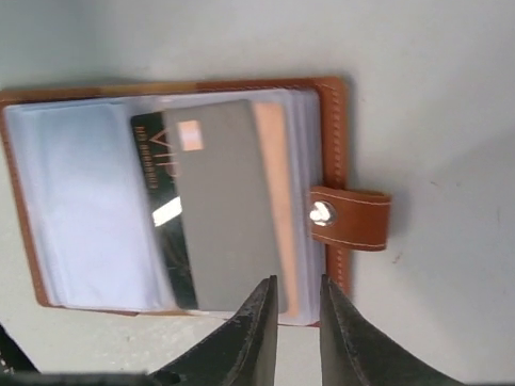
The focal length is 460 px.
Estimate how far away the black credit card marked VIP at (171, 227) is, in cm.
19.1
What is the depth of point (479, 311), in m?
0.18
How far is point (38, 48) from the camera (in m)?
0.19
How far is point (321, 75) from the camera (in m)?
0.17
